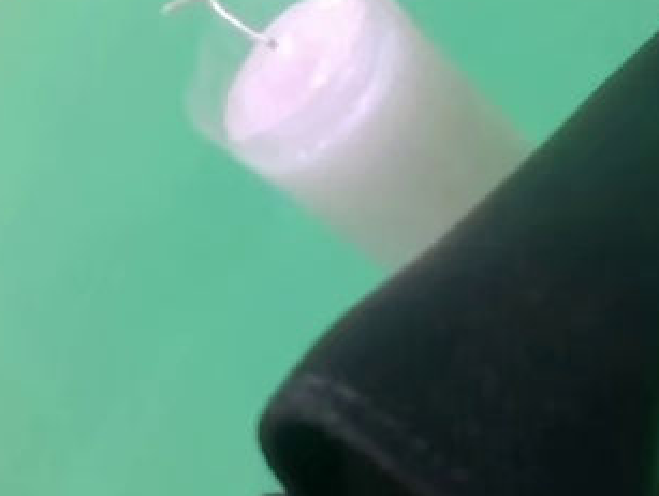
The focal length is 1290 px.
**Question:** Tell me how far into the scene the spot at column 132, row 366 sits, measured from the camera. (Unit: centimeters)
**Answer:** 47.5

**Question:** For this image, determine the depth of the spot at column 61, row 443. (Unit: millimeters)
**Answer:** 477

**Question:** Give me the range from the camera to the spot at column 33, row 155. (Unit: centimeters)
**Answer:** 58.5

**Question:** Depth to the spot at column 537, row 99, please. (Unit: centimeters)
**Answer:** 41.9

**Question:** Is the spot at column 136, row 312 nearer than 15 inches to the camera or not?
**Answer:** Nope.

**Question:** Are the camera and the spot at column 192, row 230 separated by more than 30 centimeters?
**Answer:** Yep.

